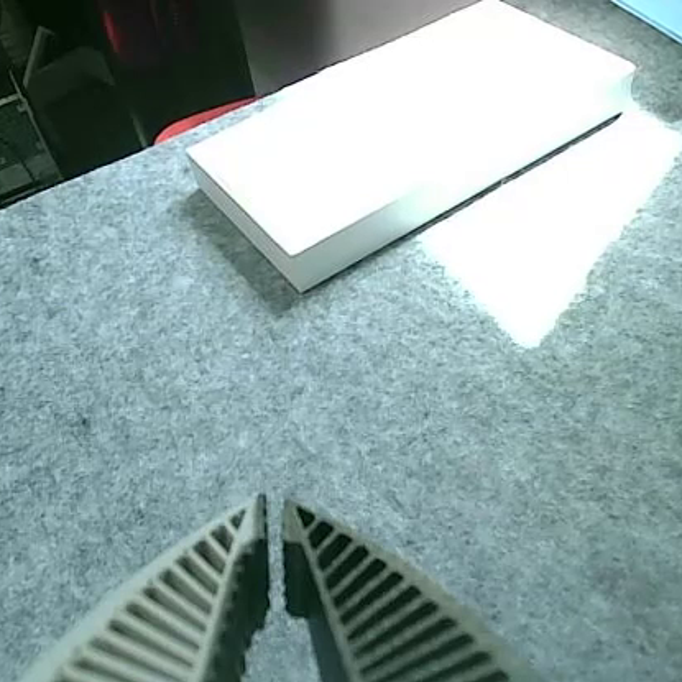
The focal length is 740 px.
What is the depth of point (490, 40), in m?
0.37
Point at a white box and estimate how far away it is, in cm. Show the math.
Pixel: (372, 147)
Edges: (235, 223), (569, 36)
Apparent size = √((569 - 235)² + (223 - 36)²) = 383 px
Actual size ≈ 18.9 cm
Depth = focal length × actual size / apparent size = 740 × 18.9 / 383 = 36.5 cm
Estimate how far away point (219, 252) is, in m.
0.34
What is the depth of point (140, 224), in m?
0.36
